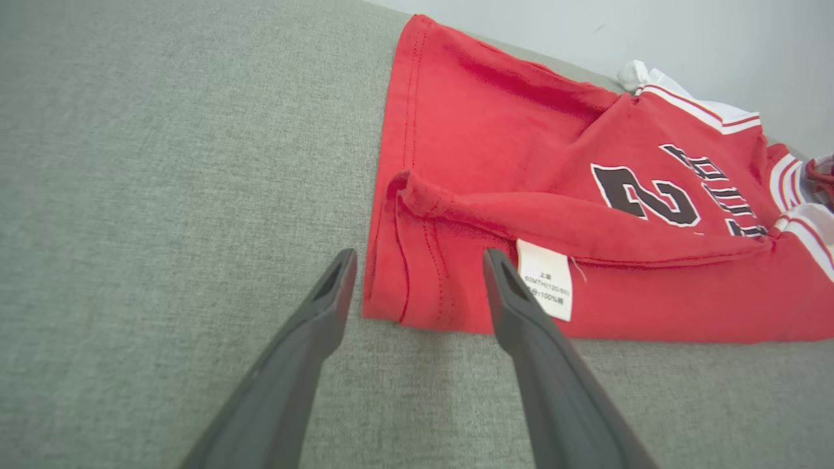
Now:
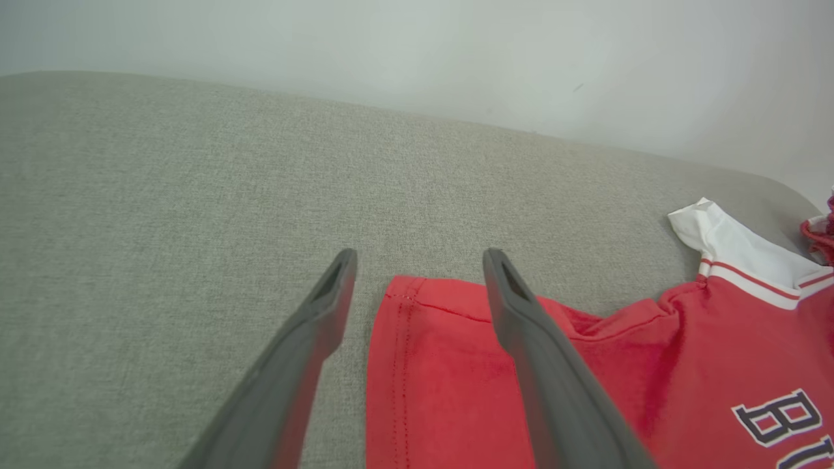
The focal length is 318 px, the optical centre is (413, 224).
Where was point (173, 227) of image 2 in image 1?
[200, 46]
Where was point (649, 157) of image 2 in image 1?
hidden
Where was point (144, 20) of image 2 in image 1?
out of view
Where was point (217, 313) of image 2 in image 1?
[238, 109]
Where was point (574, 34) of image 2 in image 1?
out of view
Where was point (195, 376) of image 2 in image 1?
[215, 149]
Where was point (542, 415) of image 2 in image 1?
on the gripper
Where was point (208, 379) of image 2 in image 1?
[227, 152]
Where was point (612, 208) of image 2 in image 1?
hidden
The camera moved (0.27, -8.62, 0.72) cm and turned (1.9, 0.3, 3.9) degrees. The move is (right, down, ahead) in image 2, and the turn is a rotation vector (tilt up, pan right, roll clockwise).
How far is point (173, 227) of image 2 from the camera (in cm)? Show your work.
Match in image 1: (200, 46)
Lens distortion: small
With the camera's turn undone = (200, 46) rotated by (-1.9, -0.3, -3.9) degrees = (190, 74)
Shift in y = 74 - 227 = -153 px
Pixels from centre = 74 - 224 = -150 px
Depth = (focal length * move down - pixels from centre * move ahead) / shift = (318 * (-8.62) - (-150) * 0.72) / (-153) = (-2741.16 - (-108)) / (-153) = -2633.16 / (-153) = 17.2 cm
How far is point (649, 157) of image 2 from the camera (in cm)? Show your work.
Match in image 1: hidden, so can't triangulate
Estimated depth ≈ 35.6 cm
